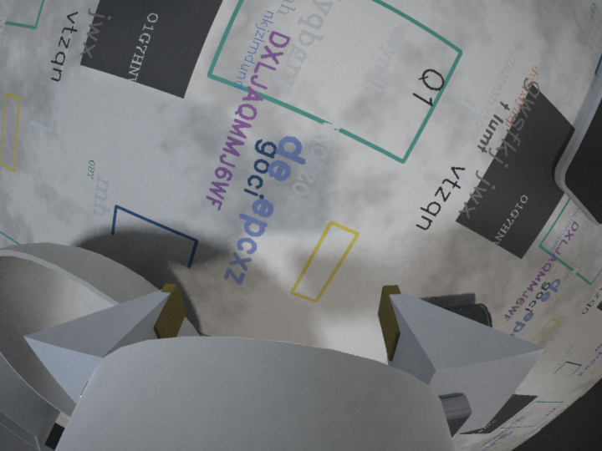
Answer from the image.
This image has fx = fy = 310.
Prompt: Need to know if pixel column 521, row 250 is further from the camera than pixel column 578, row 118. (Y/N)
Response: Y.

Prompt: Is pixel column 317, row 170 nearer the camera than pixel column 481, row 290, or is it the reverse?
Response: Pixel column 317, row 170.

Prompt: In this picture, how far from the camera is pixel column 394, row 189 (centimeters)?
Response: 13.6 cm.

Prompt: For this image, determine the depth of pixel column 207, row 261. [centimeters]
Response: 15.5 cm.

Prompt: Quick sanity check: pixel column 14, row 61 more than 4 cm out from the camera? (Y/N)
Response: Y.

